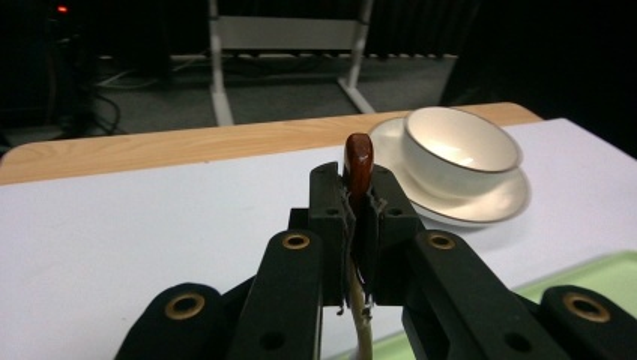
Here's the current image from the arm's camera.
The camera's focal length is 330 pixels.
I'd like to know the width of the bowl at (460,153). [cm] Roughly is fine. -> 11 cm
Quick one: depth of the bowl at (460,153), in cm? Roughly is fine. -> 37 cm
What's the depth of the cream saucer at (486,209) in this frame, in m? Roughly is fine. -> 0.33 m
